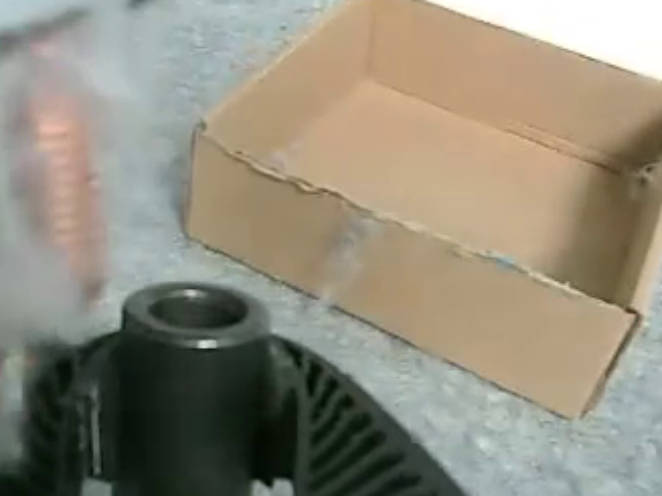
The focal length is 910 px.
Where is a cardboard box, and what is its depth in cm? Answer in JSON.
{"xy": [462, 179], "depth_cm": 38.0}
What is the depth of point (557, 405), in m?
0.286
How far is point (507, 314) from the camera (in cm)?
27.5
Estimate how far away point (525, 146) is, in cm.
40.4
